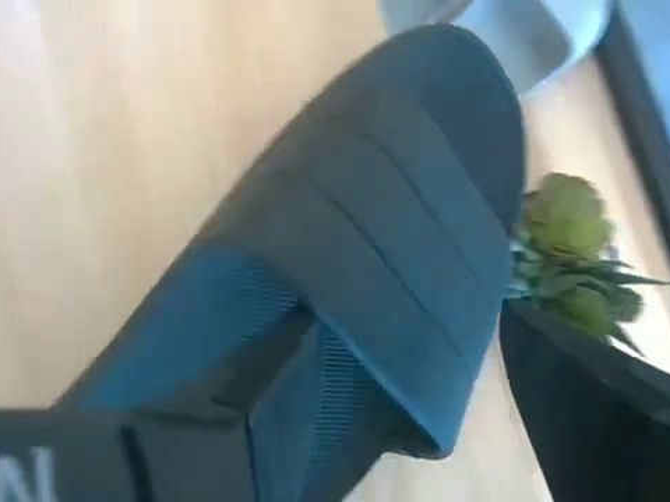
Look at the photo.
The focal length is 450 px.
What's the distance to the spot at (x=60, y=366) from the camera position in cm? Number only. 15.7
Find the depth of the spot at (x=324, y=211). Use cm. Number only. 9.9
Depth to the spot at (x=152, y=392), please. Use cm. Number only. 10.0
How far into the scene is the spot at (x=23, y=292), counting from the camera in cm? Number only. 15.9
